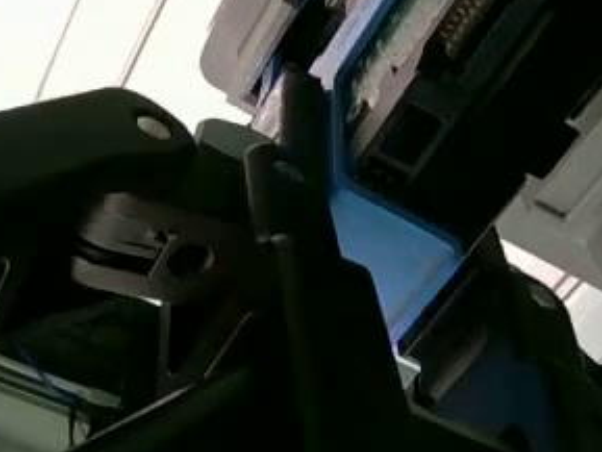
Q1. If I'm looking through this camera, how far away is the spot at column 90, row 17 (millimetres)?
A1. approx. 260 mm

Q2. So how far is the spot at column 513, row 57 from the spot at column 90, row 17 (millimetres)?
A2. approx. 179 mm

Q3. dist the spot at column 257, row 273 to the spot at column 457, row 384 (millimetres)?
A3. approx. 41 mm

